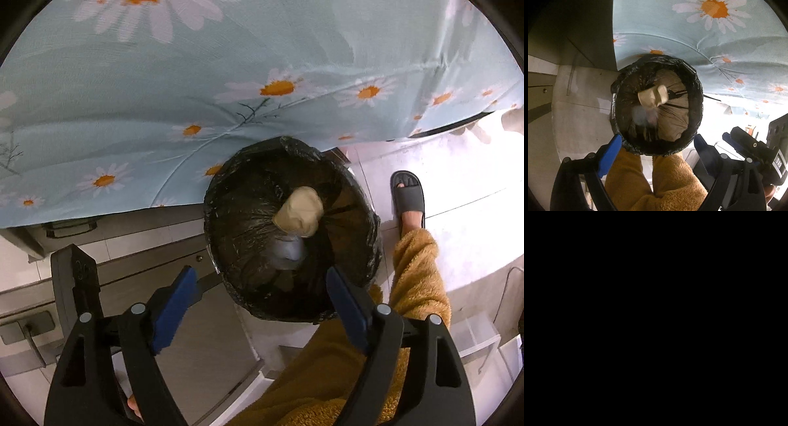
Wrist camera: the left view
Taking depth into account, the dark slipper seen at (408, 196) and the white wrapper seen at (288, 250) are 51 cm apart.
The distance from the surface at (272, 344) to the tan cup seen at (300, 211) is 102 cm.
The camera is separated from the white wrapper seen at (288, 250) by 37 cm.
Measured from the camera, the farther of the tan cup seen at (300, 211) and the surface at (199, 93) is the tan cup seen at (300, 211).
